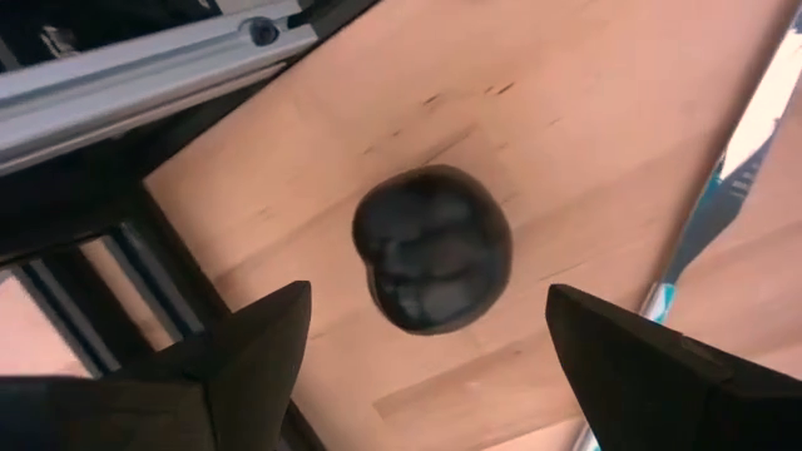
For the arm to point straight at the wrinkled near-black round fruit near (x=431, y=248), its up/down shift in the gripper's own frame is 0.008 meters up.
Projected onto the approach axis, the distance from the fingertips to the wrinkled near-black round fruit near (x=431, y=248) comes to 0.014 meters.
